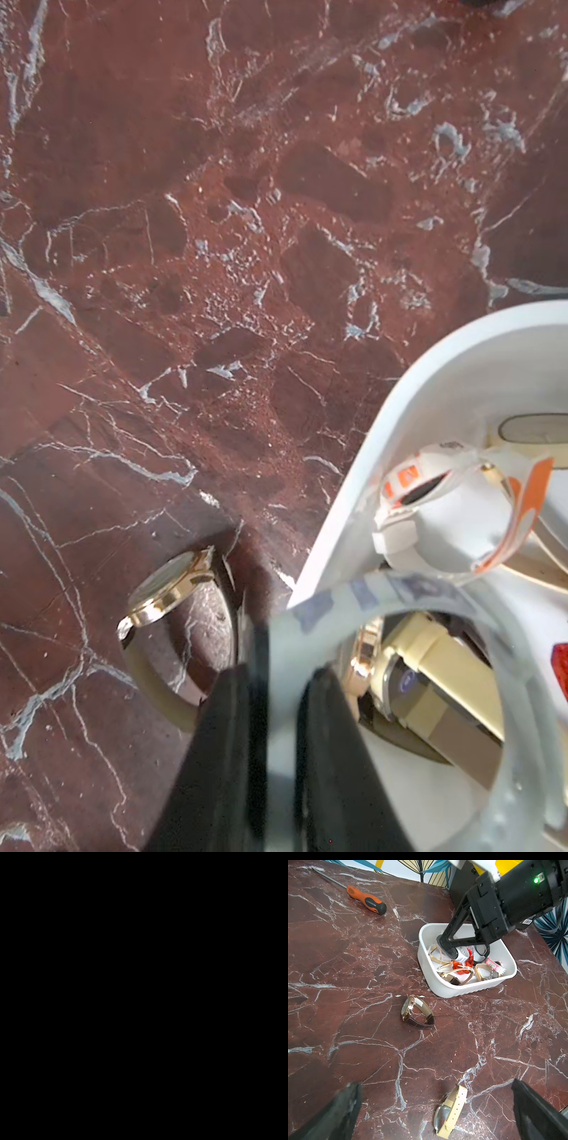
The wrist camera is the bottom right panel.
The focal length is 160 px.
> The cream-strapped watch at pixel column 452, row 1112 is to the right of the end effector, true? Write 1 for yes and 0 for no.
1
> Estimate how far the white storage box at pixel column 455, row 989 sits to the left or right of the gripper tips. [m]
right by 0.038 m
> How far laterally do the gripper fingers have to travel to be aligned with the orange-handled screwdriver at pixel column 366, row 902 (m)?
left by 0.170 m
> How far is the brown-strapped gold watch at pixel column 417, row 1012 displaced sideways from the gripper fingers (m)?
left by 0.038 m
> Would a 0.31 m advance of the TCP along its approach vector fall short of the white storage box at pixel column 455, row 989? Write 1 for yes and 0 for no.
0
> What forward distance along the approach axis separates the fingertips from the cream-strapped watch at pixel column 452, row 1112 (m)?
0.071 m
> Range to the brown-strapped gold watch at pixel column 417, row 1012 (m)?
0.318 m
